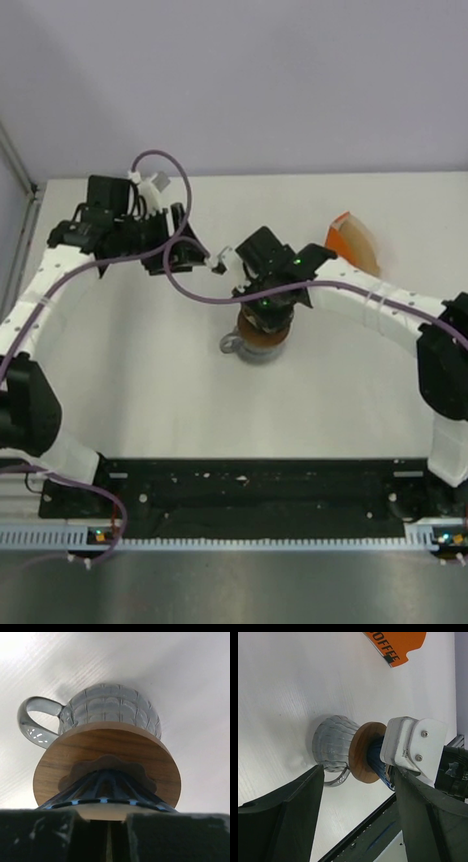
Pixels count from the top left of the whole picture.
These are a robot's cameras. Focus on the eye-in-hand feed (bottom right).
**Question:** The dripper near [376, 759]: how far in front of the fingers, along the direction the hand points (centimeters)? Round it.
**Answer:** 8 centimeters

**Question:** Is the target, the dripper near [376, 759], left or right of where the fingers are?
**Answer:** right

